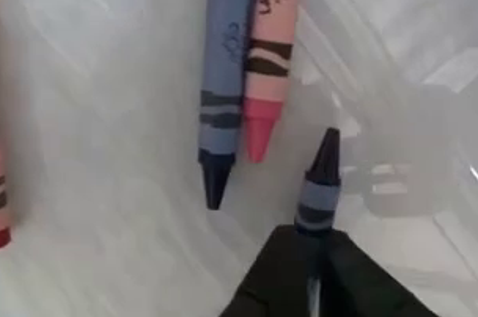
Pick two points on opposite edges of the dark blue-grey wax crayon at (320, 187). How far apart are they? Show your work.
True size ≈ 2.1 cm
Opposite edges: (310, 233), (334, 129)
Apparent size = √((334 − 310)² + (233 − 129)²) = 107 px
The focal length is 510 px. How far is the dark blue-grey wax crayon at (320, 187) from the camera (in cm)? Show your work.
Depth = focal length × true size ÷ apparent size = 510 × 2.1 ÷ 107 = 10.0 cm
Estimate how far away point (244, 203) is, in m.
0.10
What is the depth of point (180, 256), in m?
0.10
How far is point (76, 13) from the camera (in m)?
0.09
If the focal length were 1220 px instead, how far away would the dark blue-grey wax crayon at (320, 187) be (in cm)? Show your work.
Depth = focal length × true size ÷ apparent size = 1220 × 2.1 ÷ 107 = 23.9 cm
